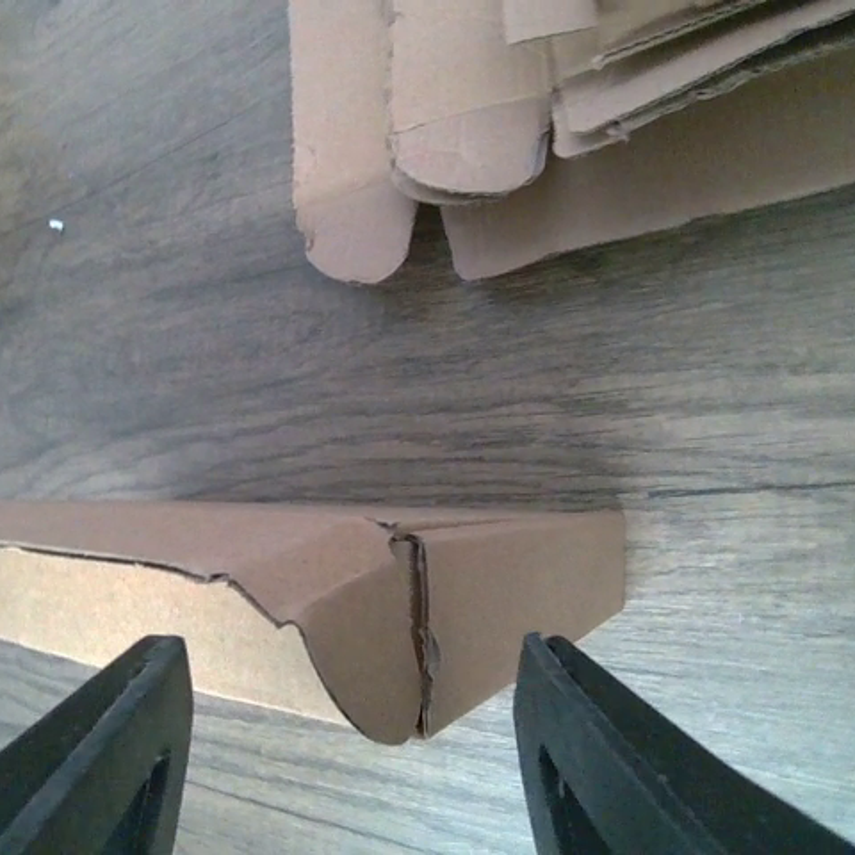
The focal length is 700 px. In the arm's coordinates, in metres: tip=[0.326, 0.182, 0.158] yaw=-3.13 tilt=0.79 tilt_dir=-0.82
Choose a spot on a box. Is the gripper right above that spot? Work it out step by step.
Box: pixel (383, 618)
Spot straight below the gripper: (411, 658)
Offset right in the picture: about -0.003 m
Offset up in the picture: about 0.007 m
Picture right, in the arm's axes = (cos(yaw), sin(yaw)) = (cos(-3.13), sin(-3.13)) = (-1.000, -0.012)
Picture up, in the arm's axes = (-sin(yaw), cos(yaw)) = (0.012, -1.000)
Move = offset right * picture right + offset up * picture up = -0.003 * (-1.000, -0.012) + 0.007 * (0.012, -1.000) = (0.003, -0.007) m
New position = tip + move = (0.326, 0.182) + (0.003, -0.007) = (0.329, 0.175) m
Length of the move = sqrt(0.003^2 + (-0.007)^2) = 0.008 m
Lined up (within 0.02 m)? 0.008 < 0.02, so yes
